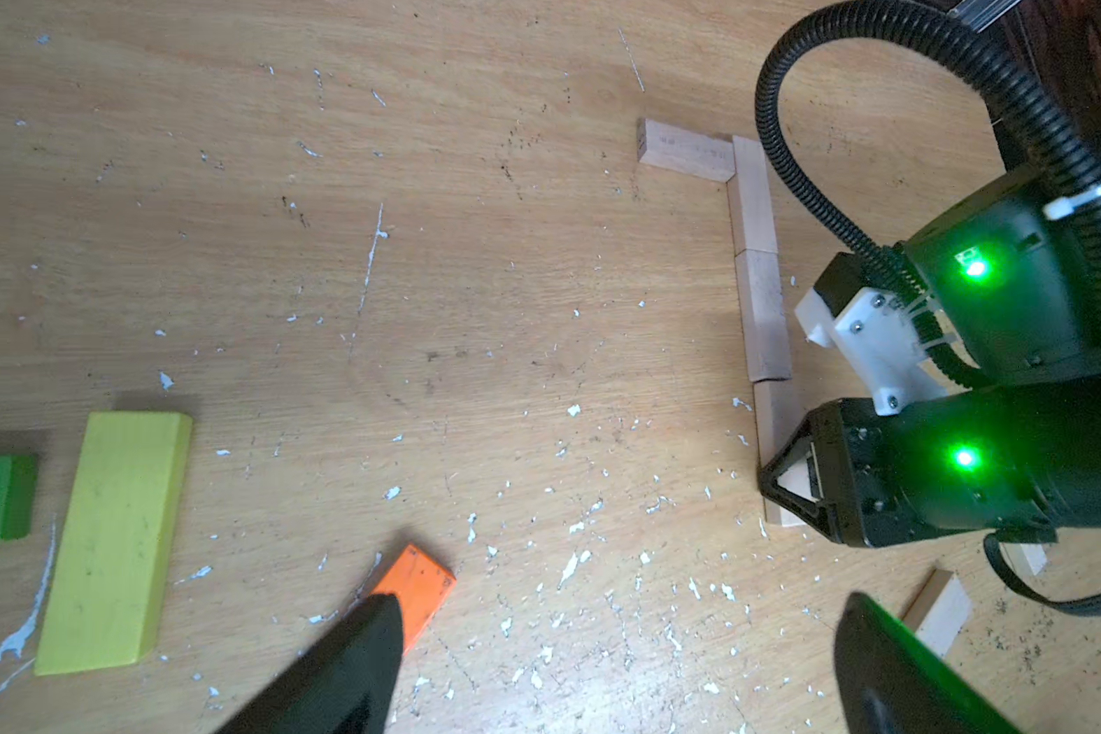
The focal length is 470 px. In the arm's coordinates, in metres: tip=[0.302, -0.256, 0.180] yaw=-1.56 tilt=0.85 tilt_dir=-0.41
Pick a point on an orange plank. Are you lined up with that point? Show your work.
Orange plank: at (419, 584)
Where the gripper would land if lowered vertically: (472, 545)
Error right in the picture ≈ -0.025 m
Error up in the picture ≈ -0.015 m
Picture right, in the arm's axes = (cos(yaw), sin(yaw)) = (cos(-1.56), sin(-1.56)) = (0.011, -1.000)
Picture up, in the arm's axes = (-sin(yaw), cos(yaw)) = (1.000, 0.011)
Move = error right * picture right + error up * picture up = -0.025 * (0.011, -1.000) + (-0.015) * (1.000, 0.011) = (-0.015, 0.025) m
Target = tip + move = (0.302, -0.256) + (-0.015, 0.025) = (0.287, -0.231) m
Distance to move = sqrt((-0.015)^2 + 0.025^2) = 0.029 m
Lined up (within 0.02 m)? 0.029 >= 0.02, so no
